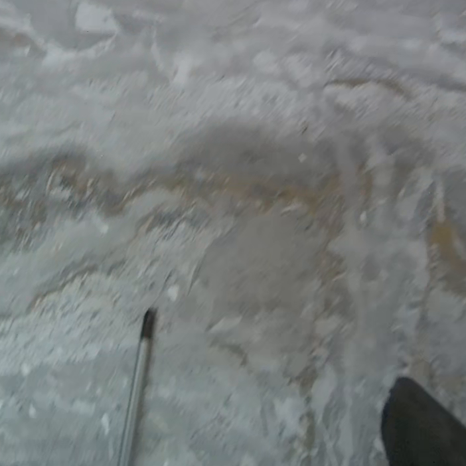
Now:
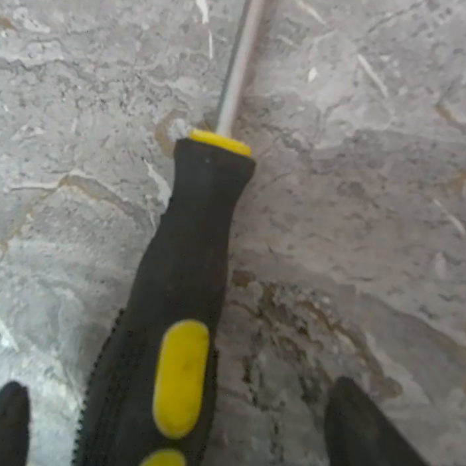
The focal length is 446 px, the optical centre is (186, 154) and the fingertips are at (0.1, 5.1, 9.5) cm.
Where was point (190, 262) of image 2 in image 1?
out of view
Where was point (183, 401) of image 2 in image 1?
out of view
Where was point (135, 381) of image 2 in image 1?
out of view
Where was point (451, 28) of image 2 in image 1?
[231, 434]
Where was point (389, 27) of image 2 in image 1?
[201, 434]
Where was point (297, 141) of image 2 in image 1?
out of view
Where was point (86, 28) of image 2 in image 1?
[41, 439]
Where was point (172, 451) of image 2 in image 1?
out of view
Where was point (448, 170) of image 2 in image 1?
out of view
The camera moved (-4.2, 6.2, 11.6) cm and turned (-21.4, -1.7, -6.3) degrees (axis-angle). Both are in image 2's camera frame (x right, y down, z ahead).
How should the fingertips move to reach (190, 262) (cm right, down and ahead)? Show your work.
In image 1: out of view, so can't triangulate
Depth ~ 9.1 cm
Right of the camera = (x - centre x) * depth / focal length = (190 - 186) * 9.1 / 446 = 0.1 cm
Down from the camera = (y - centre y) * depth / focal length = (262 - 154) * 9.1 / 446 = 2.2 cm
Offset = (right, down, depth) - fingertips = (0.1, 2.2, 9.1) - (0.1, 5.1, 9.5) = (0.0, -2.9, -0.4) cm
Between the fingers? no
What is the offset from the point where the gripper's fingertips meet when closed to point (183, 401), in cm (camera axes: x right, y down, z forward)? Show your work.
In image 1: out of view, so can't triangulate
Depth ~ 8.6 cm
Right of the camera ~ 0.0 cm
Down from the camera ~ 4.5 cm
Offset = (right, down, depth) - fingertips = (0.0, 4.5, 8.6) - (0.1, 5.1, 9.5) = (-0.1, -0.6, -0.9) cm
Between the fingers? yes
